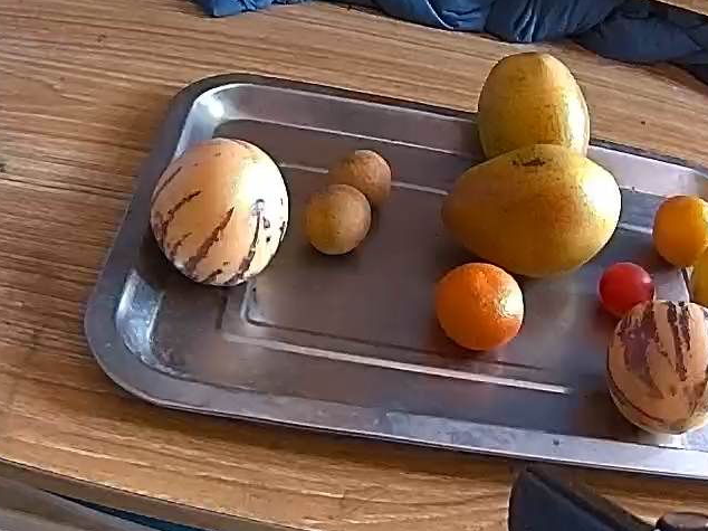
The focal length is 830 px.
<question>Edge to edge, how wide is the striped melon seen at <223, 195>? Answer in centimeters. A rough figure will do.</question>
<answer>Around 5 centimeters across.</answer>
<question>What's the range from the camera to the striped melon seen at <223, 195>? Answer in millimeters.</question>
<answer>288 millimeters from the camera.</answer>
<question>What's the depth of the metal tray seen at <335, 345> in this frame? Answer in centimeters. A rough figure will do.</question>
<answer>Around 30 centimeters.</answer>
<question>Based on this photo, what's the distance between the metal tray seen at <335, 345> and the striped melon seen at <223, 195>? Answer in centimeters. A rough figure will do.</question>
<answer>Around 7 centimeters, point to point.</answer>
